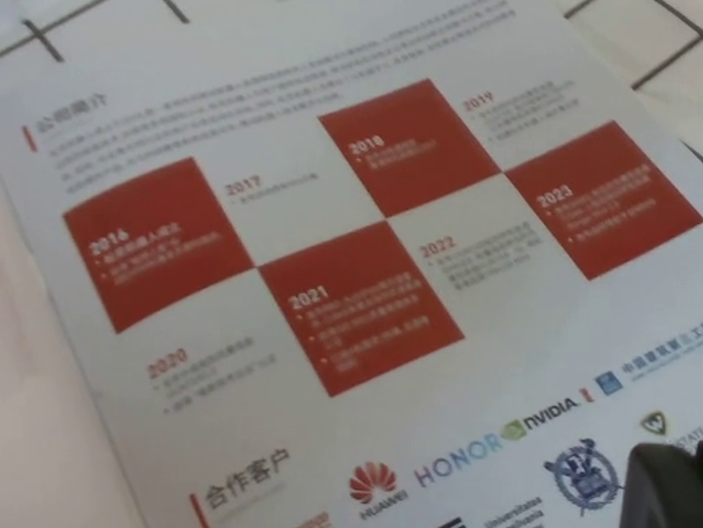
Prompt: Locate a white page and estimate the distance from the camera (inches).
Response: <6, 436>, 9.7 in

Prompt: Where along the depth axis is the surface at <136, 501>, counting from the camera in inches?
Response: 9.5

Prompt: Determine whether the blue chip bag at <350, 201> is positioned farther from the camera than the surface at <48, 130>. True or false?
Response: Not in frame.

Prompt: does the camera sit more than 17 in from the surface at <394, 478>
True or false?
Response: False.

